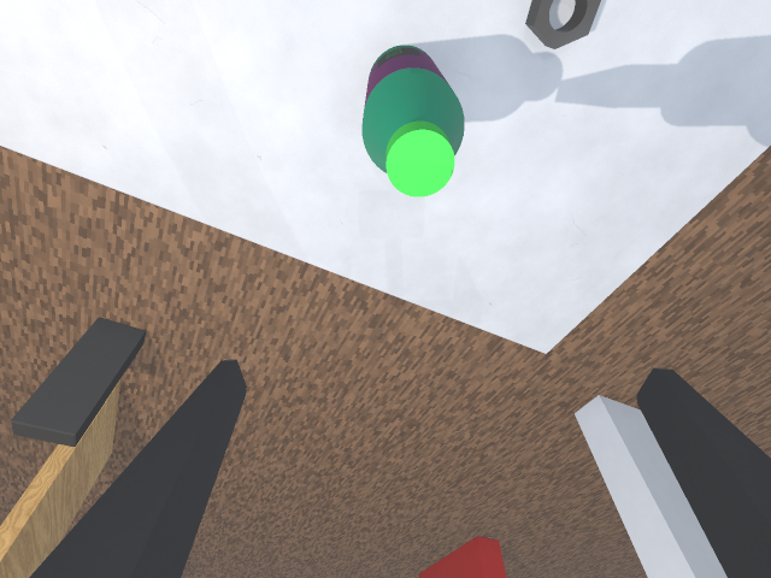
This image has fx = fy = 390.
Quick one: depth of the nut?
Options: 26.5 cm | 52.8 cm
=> 26.5 cm
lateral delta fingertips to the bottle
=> Left 0.8 cm
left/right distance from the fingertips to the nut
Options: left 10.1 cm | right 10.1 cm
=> right 10.1 cm
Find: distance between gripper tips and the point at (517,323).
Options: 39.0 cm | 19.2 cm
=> 39.0 cm
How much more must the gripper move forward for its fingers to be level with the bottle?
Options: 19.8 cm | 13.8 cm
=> 13.8 cm
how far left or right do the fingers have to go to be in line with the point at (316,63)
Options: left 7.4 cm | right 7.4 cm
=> left 7.4 cm
